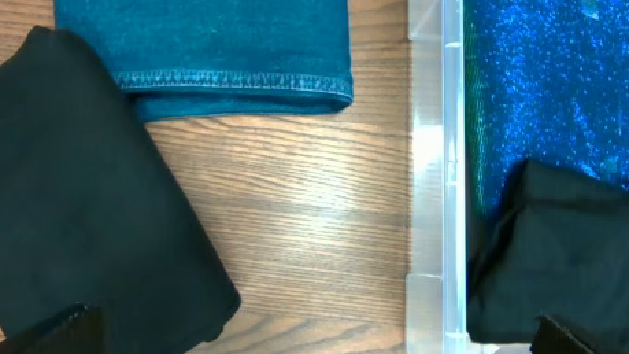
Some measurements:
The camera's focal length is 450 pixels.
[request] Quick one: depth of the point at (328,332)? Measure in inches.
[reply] 14.1 in
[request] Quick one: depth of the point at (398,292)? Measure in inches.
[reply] 14.4 in
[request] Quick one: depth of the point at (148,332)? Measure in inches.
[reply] 11.9 in
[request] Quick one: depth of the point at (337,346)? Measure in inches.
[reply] 14.0 in
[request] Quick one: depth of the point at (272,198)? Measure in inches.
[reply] 14.4 in
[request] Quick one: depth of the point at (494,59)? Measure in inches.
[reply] 13.7 in
